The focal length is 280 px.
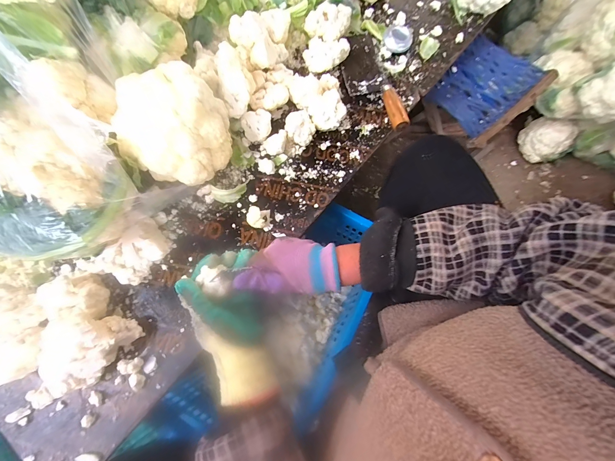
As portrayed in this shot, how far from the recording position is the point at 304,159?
21.55 inches

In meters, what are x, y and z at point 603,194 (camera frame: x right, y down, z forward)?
(1.040, -0.125, 0.981)

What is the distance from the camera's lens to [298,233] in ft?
1.637

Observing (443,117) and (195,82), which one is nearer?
(195,82)

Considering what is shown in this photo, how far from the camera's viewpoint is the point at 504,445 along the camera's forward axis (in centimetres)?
18.3

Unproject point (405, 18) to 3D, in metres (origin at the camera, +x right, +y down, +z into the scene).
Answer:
(0.242, -0.524, 0.690)

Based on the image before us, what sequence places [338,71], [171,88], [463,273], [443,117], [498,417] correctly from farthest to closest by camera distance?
[443,117], [338,71], [171,88], [463,273], [498,417]

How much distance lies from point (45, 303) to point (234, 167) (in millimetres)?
359

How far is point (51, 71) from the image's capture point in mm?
396

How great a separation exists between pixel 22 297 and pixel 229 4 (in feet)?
2.210

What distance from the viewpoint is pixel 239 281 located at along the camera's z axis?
1.149 feet

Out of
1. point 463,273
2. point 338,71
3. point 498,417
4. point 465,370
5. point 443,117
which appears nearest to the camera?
point 498,417

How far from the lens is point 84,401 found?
426mm

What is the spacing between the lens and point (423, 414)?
212 millimetres

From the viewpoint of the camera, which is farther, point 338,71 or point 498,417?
point 338,71

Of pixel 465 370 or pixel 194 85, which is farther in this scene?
pixel 194 85

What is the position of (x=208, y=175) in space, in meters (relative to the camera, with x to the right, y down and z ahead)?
(-0.173, -0.096, 0.485)

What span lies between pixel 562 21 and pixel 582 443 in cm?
136.0

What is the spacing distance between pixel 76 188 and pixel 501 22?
1.821 m

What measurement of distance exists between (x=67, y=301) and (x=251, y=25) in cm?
58.3

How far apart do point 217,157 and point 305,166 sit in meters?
0.163

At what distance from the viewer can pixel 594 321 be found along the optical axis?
16.1 centimetres

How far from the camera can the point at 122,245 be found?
440 mm
